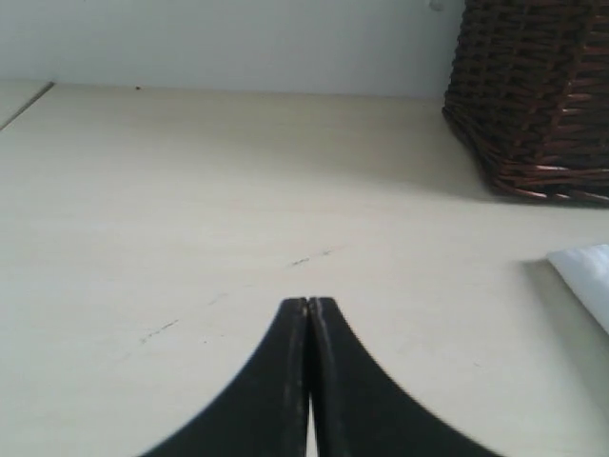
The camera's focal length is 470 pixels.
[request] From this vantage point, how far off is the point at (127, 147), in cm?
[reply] approx. 53.7 centimetres
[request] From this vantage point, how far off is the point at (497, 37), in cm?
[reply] approx. 48.1 centimetres
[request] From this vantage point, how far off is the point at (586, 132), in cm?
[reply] approx. 42.1 centimetres
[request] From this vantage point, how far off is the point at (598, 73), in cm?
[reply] approx. 38.8 centimetres
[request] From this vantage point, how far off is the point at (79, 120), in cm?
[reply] approx. 58.5 centimetres
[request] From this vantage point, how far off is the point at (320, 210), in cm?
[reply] approx. 45.2 centimetres
